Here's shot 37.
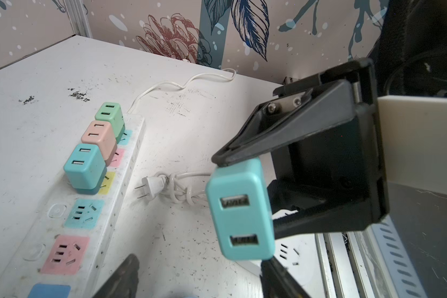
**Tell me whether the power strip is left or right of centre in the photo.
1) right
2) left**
2

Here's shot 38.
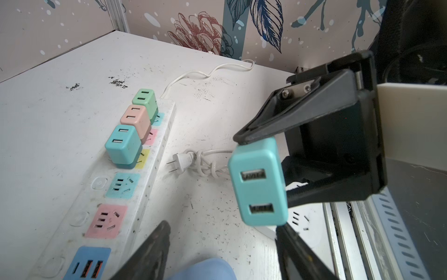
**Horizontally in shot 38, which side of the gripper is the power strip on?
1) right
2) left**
2

